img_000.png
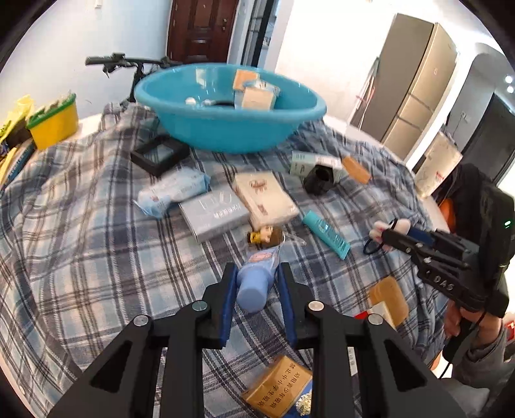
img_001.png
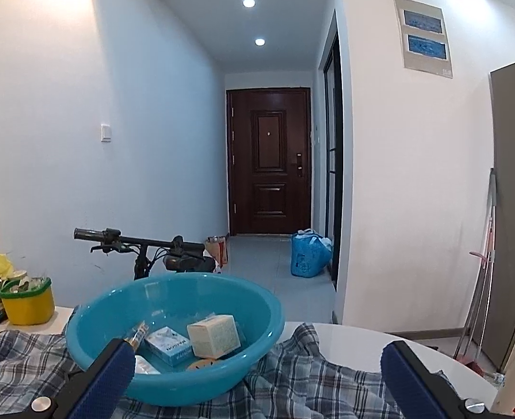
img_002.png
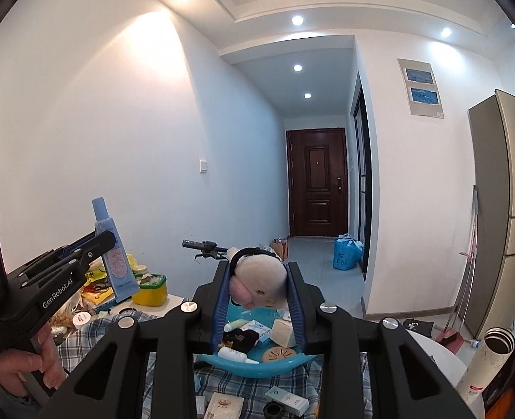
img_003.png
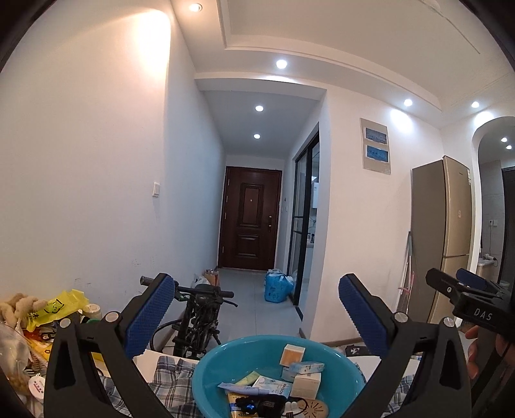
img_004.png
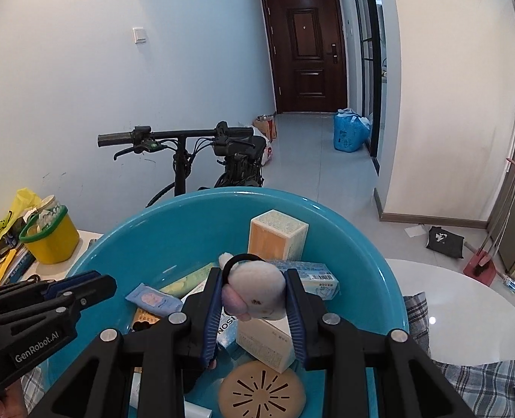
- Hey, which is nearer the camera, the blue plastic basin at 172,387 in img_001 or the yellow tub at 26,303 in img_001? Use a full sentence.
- Of the blue plastic basin at 172,387 in img_001 and the yellow tub at 26,303 in img_001, the camera is closer to the blue plastic basin.
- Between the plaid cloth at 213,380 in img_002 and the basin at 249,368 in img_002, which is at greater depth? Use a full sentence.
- Seen from the camera, of the plaid cloth at 213,380 in img_002 and the basin at 249,368 in img_002 the further one is the plaid cloth.
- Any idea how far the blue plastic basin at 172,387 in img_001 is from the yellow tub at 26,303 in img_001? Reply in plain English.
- Straight-line distance, the blue plastic basin at 172,387 in img_001 to the yellow tub at 26,303 in img_001: 48.5 cm.
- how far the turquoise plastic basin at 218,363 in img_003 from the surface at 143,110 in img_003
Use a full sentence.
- The surface at 143,110 in img_003 lies at a distance from the turquoise plastic basin at 218,363 in img_003 of about 118.0 cm.
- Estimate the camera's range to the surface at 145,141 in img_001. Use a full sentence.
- Seen from the camera, the surface at 145,141 in img_001 lies at a depth of 178.4 cm.
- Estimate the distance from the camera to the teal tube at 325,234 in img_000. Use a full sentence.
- The image puts the teal tube at 325,234 in img_000 at a depth of 22.1 cm.
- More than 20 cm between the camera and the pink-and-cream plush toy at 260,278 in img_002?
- No
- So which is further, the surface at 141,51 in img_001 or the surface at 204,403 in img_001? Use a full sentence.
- Given the surface at 141,51 in img_001 and the surface at 204,403 in img_001, the farther one from the lens is the surface at 141,51 in img_001.
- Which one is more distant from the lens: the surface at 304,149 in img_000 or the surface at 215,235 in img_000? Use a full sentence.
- As for the surface at 304,149 in img_000 and the surface at 215,235 in img_000, the farther away is the surface at 304,149 in img_000.
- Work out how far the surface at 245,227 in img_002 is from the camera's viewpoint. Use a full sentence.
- As far as I can tell, the surface at 245,227 in img_002 is 222.0 cm from the camera.
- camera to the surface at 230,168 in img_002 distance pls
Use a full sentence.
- In camera coordinates, the surface at 230,168 in img_002 has a depth of 189.5 cm.
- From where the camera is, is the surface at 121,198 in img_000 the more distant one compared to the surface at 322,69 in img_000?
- No
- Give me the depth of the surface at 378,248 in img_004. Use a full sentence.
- The surface at 378,248 in img_004 lies at roughly 122.2 cm from the camera.
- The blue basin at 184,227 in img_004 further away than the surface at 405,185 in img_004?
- No
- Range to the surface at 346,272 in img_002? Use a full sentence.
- Seen from the camera, the surface at 346,272 in img_002 lies at a depth of 244.4 cm.
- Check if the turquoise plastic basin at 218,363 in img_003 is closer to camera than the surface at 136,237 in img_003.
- Yes
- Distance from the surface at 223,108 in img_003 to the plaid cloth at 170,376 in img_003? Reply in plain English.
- Straight-line distance, the plaid cloth at 170,376 in img_003 to the surface at 223,108 in img_003: 254.9 cm.
